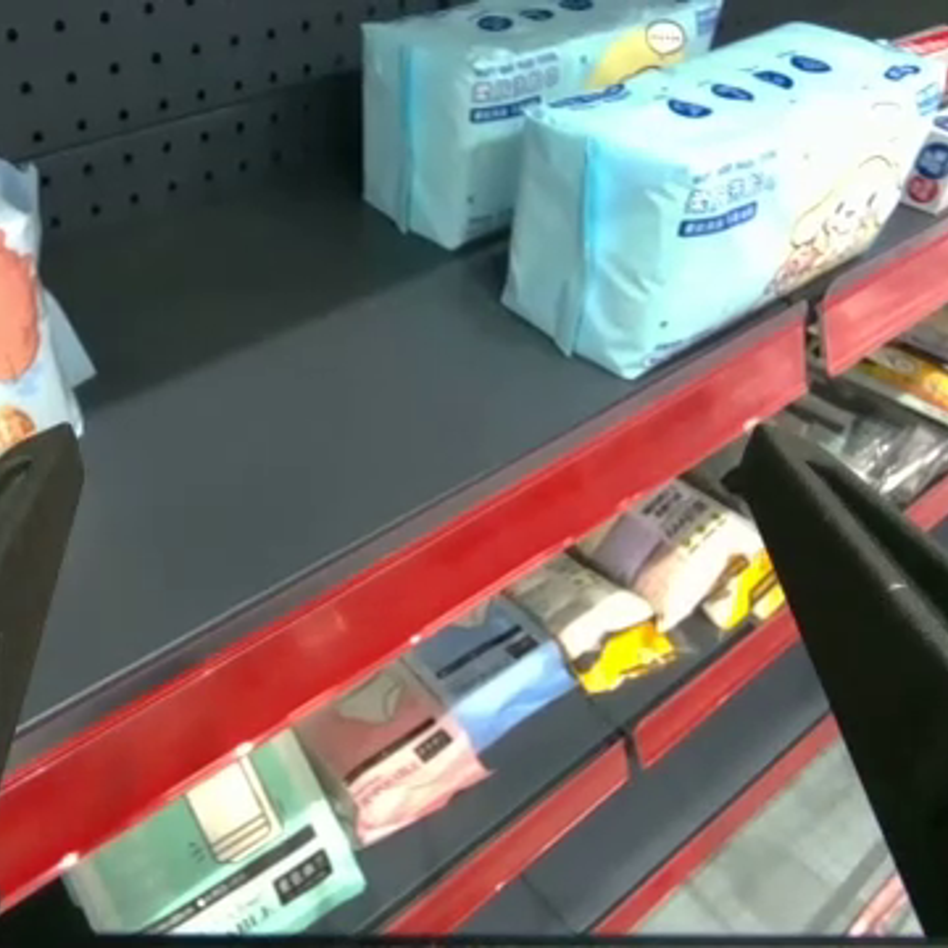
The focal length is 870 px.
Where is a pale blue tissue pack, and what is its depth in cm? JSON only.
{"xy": [712, 172], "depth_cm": 34.2}
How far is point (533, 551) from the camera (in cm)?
37.4
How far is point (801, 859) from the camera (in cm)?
116.7
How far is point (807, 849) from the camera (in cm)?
117.5
